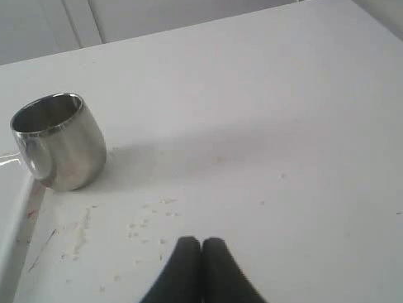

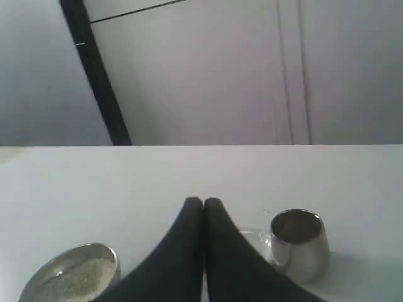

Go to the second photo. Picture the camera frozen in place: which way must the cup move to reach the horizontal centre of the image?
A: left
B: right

A

